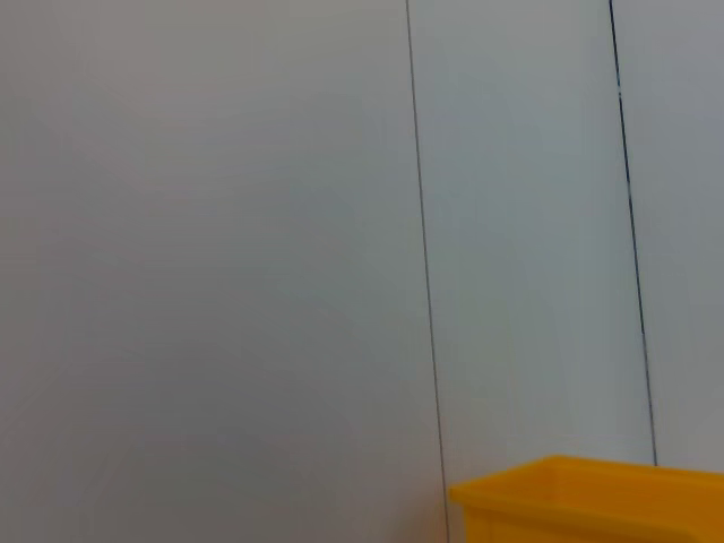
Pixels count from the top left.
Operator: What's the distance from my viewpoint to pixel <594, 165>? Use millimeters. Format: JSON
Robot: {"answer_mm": 822}
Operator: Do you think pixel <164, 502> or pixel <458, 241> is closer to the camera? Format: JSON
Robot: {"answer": "pixel <164, 502>"}
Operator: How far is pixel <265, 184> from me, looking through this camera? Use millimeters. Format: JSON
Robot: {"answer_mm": 488}
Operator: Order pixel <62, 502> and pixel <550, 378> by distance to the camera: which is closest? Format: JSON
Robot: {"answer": "pixel <62, 502>"}
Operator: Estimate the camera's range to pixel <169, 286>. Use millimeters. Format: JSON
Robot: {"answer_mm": 427}
